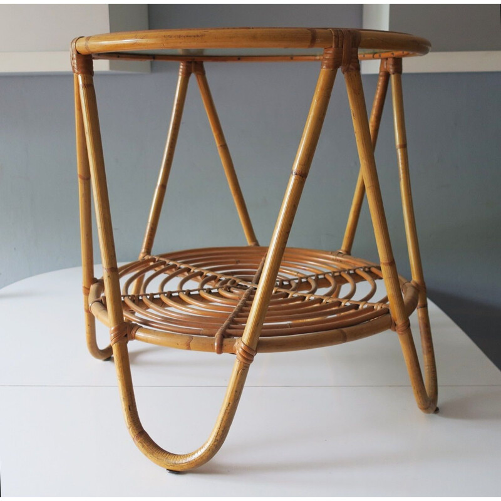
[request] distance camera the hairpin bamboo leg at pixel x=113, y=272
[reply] 123.0 centimeters
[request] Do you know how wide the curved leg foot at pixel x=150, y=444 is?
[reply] 14.0 centimeters
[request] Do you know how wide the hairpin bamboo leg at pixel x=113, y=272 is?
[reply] 21.7 centimeters
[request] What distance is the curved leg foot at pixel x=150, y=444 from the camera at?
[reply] 120.5 centimeters
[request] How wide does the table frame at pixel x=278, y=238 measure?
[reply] 48.2 centimeters
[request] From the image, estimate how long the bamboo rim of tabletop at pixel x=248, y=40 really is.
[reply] 42.2 centimeters
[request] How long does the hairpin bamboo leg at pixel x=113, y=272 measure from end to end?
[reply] 55.4 centimeters
